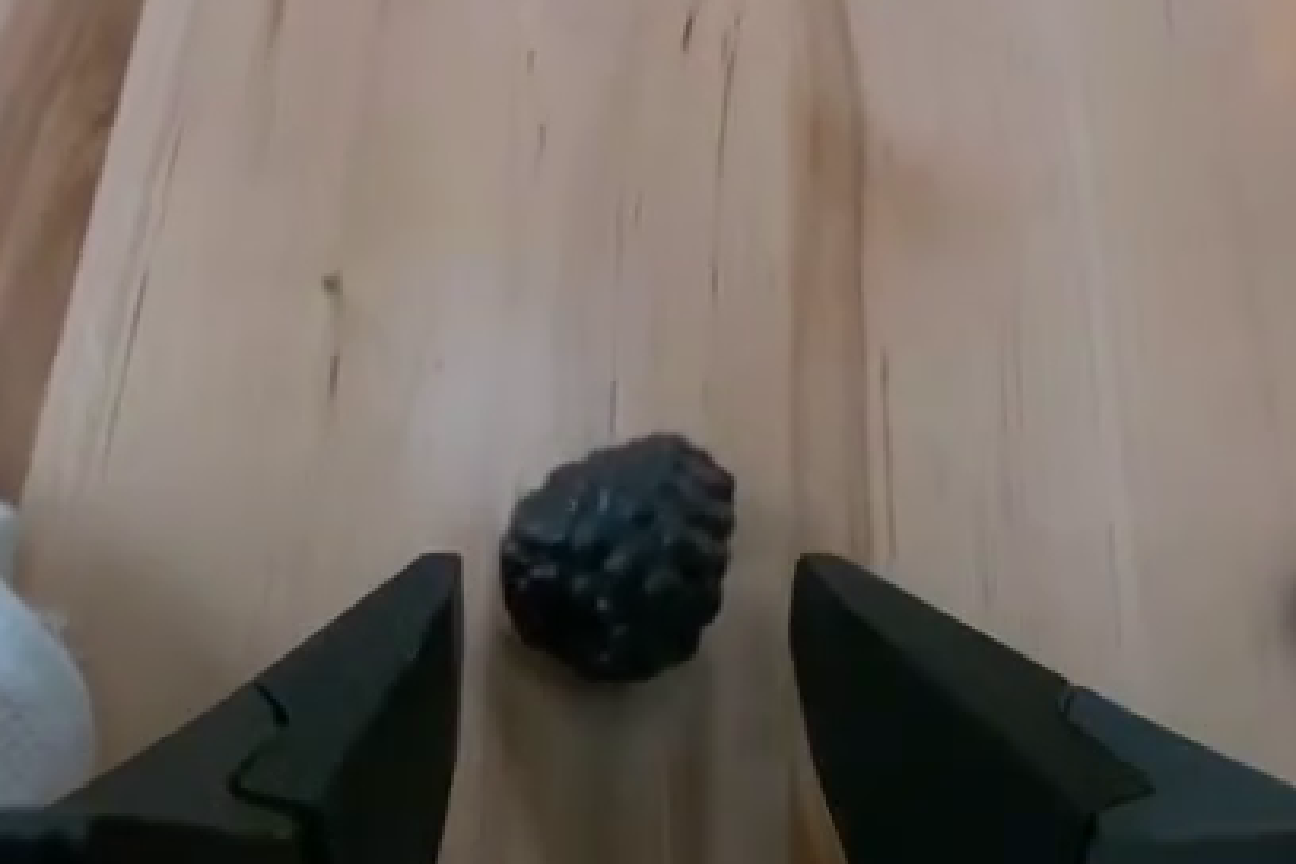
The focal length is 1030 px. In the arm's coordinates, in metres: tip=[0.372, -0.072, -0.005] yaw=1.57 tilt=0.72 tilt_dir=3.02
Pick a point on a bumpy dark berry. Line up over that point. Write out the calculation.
Bumpy dark berry: at (621, 557)
Where the gripper would land: (647, 608)
Offset right in the image ≈ -0.004 m
Offset up in the image ≈ 0.004 m
Image right, in the arm's axes = (cos(yaw), sin(yaw)) = (cos(1.57), sin(1.57)) = (0.001, 1.000)
Image up, in the arm's axes = (-sin(yaw), cos(yaw)) = (-1.000, 0.001)
Move = offset right × image right + offset up × image up = -0.004 × (0.001, 1.000) + 0.004 × (-1.000, 0.001) = (-0.004, -0.004) m
New position = tip + move = (0.372, -0.072) + (-0.004, -0.004) = (0.368, -0.076) m
Length of the move = √((-0.004)² + (-0.004)²) = 0.006 m
Lined up before moving (within 0.02 m)? 0.006 < 0.02, so yes
